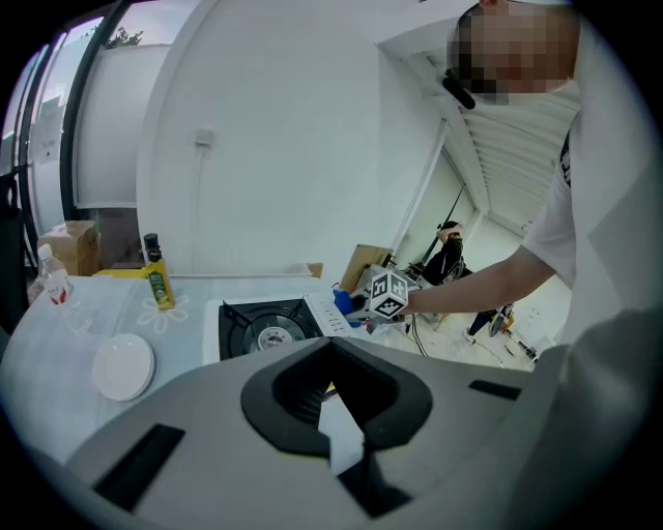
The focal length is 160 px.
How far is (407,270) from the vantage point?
223.5cm

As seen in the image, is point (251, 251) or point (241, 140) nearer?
point (241, 140)

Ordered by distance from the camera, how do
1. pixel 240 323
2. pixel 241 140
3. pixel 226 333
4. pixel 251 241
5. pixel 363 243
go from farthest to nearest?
1. pixel 363 243
2. pixel 251 241
3. pixel 241 140
4. pixel 240 323
5. pixel 226 333

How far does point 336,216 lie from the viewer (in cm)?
122.8

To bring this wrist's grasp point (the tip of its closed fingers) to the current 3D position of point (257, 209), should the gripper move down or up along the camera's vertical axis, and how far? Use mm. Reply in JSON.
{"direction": "up", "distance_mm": 384}

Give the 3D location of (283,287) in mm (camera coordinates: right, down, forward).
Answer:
(-172, 97, 576)

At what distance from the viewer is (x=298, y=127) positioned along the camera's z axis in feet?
2.48

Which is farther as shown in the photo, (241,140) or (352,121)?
(352,121)

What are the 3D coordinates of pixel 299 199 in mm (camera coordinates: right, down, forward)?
(-195, -426, 1011)

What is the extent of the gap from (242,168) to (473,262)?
5459mm

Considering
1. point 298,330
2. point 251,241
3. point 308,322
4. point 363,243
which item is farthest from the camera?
point 363,243

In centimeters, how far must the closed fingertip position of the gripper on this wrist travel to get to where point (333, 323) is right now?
27.8

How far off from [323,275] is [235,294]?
1.09m

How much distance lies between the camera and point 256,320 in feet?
1.01

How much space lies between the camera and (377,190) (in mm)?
1288

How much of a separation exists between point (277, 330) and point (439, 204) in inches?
117.18

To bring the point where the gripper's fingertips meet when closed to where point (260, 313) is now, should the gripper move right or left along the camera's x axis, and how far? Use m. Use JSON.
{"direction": "left", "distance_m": 0.161}

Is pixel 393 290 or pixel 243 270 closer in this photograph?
pixel 393 290

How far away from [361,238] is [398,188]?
635 mm

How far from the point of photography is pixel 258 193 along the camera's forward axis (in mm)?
864

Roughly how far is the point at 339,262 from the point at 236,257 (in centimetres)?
91.4

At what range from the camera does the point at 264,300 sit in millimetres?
363

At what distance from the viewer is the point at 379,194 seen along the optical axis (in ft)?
4.32

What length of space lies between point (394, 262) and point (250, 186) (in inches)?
63.90

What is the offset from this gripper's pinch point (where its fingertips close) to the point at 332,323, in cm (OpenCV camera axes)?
(0.0, 9.9, 25.9)

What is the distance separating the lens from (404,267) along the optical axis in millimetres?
2654

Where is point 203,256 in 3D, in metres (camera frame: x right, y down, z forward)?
(-0.832, -0.037, 0.877)
